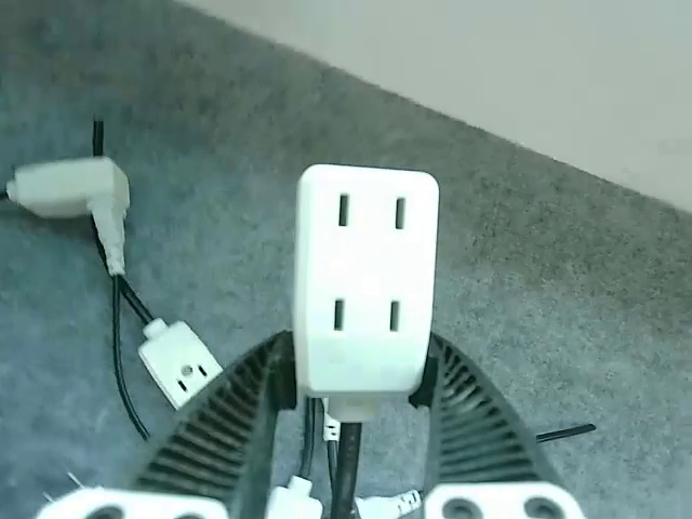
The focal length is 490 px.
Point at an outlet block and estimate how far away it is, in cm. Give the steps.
Pixel: (367, 271)
Endpoints: (360, 392), (368, 167)
Size in the image = √((368 − 360)² + (392 − 167)²) = 225 px
True size ≈ 5.2 cm
Distance = focal length × true size ÷ size in the image = 490 × 5.2 ÷ 225 = 11.3 cm
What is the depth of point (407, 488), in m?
0.28
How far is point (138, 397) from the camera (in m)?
0.26
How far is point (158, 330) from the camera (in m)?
0.26
